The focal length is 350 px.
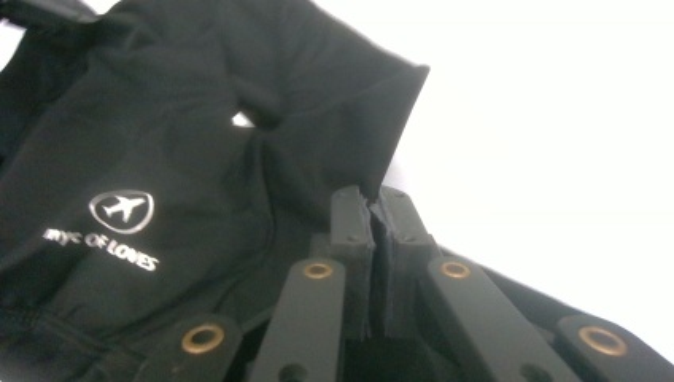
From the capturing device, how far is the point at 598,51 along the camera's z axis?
0.189 m

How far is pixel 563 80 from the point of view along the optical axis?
0.187 metres

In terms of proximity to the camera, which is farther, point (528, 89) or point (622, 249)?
point (528, 89)

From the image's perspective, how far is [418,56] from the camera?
0.207 metres

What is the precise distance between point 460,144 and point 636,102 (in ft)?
0.298

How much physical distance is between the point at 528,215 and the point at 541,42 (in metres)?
0.106

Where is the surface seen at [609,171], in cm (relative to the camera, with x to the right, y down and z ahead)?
(13.2, -1.0, 16.6)

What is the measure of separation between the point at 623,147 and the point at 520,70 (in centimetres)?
6.4

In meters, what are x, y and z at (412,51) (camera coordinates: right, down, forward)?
(0.046, -0.085, 0.209)

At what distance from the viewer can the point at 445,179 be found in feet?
0.583

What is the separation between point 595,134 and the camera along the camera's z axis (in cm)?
17.4

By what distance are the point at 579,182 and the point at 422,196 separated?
2.97 inches

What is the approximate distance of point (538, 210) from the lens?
0.165m

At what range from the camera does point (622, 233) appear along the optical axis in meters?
0.156

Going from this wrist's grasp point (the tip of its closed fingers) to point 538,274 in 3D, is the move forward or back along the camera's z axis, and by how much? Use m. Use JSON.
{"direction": "forward", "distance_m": 0.043}

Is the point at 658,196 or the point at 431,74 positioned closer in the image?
the point at 658,196

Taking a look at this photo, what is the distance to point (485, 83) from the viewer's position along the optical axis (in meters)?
0.194

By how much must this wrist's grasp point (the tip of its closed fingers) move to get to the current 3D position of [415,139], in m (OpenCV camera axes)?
(0.034, -0.035, 0.076)

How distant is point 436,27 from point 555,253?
0.146m

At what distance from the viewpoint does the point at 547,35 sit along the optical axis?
198 millimetres

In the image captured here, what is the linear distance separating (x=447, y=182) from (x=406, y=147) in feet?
0.095

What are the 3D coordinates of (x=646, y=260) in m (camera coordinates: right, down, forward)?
(0.136, 0.030, 0.150)

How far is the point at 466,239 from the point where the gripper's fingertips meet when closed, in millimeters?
77

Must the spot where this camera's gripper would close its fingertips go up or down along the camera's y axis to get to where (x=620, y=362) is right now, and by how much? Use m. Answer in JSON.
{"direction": "down", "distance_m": 0.018}
